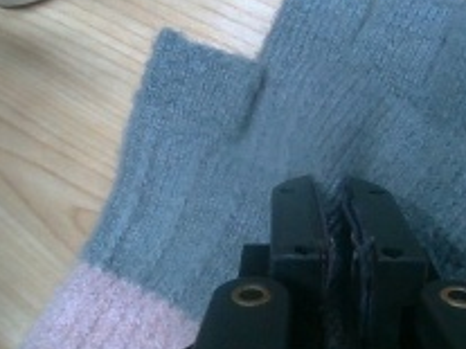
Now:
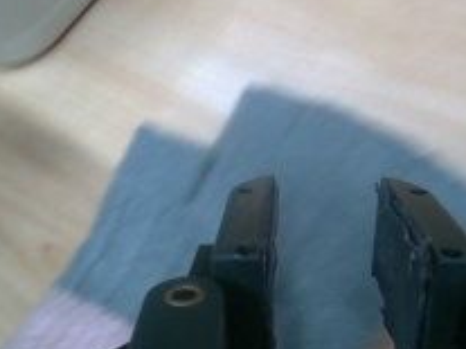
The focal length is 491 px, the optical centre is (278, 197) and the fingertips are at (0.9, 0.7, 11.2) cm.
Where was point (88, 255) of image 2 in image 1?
[120, 216]
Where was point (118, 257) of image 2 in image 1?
[155, 220]
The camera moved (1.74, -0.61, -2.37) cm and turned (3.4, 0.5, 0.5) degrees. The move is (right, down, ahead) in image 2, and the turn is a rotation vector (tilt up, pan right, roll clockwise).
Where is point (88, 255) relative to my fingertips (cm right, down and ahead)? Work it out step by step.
In image 1: (120, 216)
Lens distortion: small
Without the rotation = (120, 216) rotated by (-3.4, -0.5, -0.5) degrees = (115, 247)
Parallax in x = 115 - 88 = 27 px
Pixels from centre = 115 - 278 = -163 px
Depth = (focal length * move right - pixels from centre * move ahead) / parallax = (491 * 1.74 - (-163) * (-2.37)) / 27 = (854.34 - 386.31) / 27 = 468.03 / 27 = 17.3 cm
Right of the camera = (x - centre x) * depth / focal length = (88 - 278) * 17.3 / 491 = -6.7 cm
Down from the camera = (y - centre y) * depth / focal length = (255 - 197) * 17.3 / 491 = 2.0 cm
From the fingertips = (right, down, depth) - fingertips = (-6.7, 2.0, 17.3) - (0.9, 0.7, 11.2) = (-7.6, 1.3, 6.1) cm
Between the fingers? no
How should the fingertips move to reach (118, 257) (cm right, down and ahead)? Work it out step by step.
In image 1: (155, 220)
Lens distortion: small
Without the rotation = (155, 220) rotated by (-3.4, -0.5, -0.5) degrees = (150, 251)
Parallax in x = 150 - 118 = 32 px
Pixels from centre = 150 - 278 = -128 px
Depth = (focal length * move right - pixels from centre * move ahead) / parallax = (491 * 1.74 - (-128) * (-2.37)) / 32 = (854.34 - 303.36) / 32 = 550.98 / 32 = 17.2 cm
Right of the camera = (x - centre x) * depth / focal length = (118 - 278) * 17.2 / 491 = -5.6 cm
Down from the camera = (y - centre y) * depth / focal length = (257 - 197) * 17.2 / 491 = 2.1 cm
From the fingertips = (right, down, depth) - fingertips = (-5.6, 2.1, 17.2) - (0.9, 0.7, 11.2) = (-6.5, 1.4, 6.0) cm
Between the fingers? no
